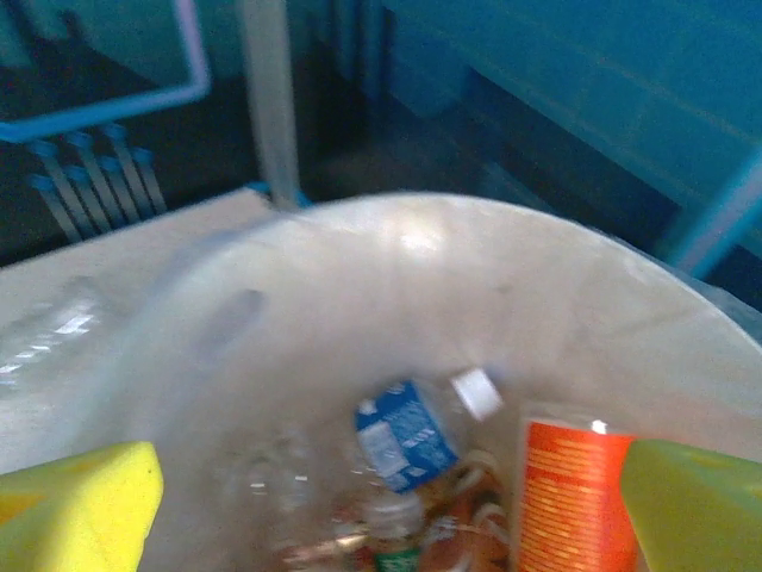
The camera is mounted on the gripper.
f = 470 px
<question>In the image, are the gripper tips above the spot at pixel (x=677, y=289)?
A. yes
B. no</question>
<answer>B.</answer>
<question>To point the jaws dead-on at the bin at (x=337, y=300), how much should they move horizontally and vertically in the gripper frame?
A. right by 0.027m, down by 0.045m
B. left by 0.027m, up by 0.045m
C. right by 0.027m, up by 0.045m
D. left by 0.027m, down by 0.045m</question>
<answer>D.</answer>
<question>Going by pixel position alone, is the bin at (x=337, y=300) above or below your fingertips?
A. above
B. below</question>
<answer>A.</answer>
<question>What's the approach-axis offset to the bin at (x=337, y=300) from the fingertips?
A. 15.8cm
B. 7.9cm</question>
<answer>A.</answer>
